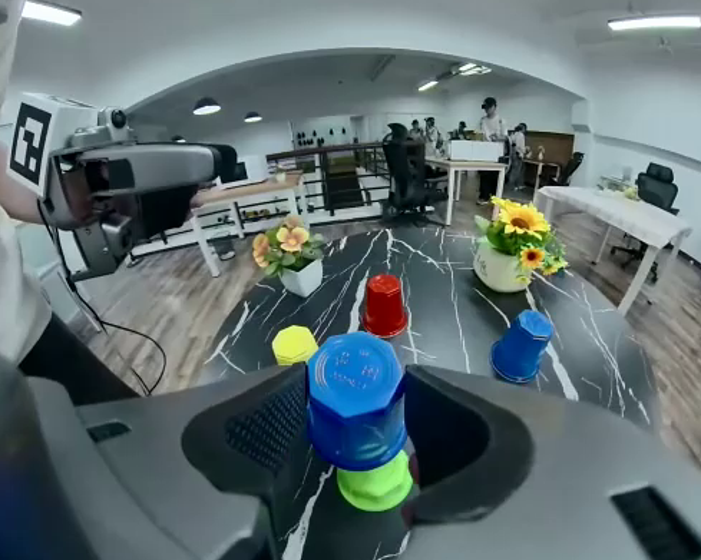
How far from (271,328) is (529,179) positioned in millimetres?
6081

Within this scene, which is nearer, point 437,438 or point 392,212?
point 437,438

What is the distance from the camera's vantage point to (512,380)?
23.8 cm

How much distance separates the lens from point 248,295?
0.45 metres

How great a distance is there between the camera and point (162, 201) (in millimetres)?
152

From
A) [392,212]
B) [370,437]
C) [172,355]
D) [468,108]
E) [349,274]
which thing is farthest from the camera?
[468,108]

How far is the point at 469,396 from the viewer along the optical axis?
71 mm

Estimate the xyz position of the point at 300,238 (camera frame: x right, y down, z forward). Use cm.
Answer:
(-9.0, -7.3, 37.3)

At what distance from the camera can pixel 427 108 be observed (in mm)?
4652

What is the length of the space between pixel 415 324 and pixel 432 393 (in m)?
0.27

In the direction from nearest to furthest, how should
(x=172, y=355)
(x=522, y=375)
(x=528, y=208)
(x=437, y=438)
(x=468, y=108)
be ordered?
1. (x=437, y=438)
2. (x=522, y=375)
3. (x=528, y=208)
4. (x=172, y=355)
5. (x=468, y=108)

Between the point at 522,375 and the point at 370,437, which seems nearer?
the point at 370,437

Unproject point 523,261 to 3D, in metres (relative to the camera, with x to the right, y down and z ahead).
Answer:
(0.256, -0.023, 0.266)

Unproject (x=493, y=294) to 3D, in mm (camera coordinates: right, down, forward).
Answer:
(282, 32, 380)

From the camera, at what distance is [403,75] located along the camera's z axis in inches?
159.74

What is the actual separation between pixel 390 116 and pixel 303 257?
6.08 m

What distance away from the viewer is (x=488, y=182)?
9.007 ft

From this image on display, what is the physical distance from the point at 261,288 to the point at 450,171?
2513mm

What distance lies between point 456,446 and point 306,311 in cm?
35.2

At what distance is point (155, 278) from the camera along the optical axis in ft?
6.76

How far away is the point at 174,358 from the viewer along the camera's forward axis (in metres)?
1.17

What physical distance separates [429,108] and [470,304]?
6.67 m

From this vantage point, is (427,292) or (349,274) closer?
(427,292)
